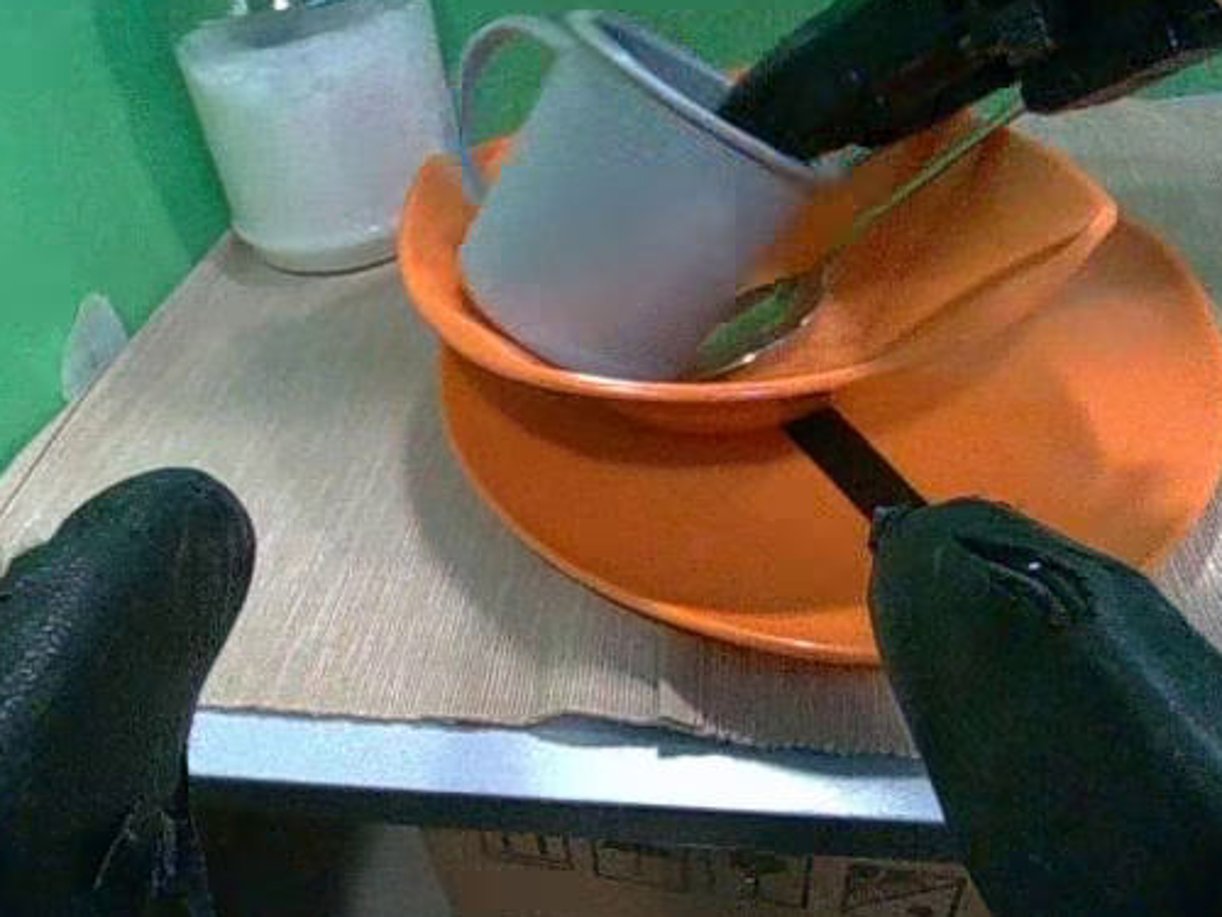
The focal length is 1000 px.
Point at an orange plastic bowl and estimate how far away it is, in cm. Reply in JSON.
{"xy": [995, 233], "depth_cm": 27.4}
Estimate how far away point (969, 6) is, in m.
0.195
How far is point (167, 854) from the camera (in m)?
0.079
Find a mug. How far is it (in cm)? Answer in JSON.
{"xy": [621, 226], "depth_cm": 24.3}
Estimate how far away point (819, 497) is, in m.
0.261
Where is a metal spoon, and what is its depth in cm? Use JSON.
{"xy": [768, 316], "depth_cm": 30.5}
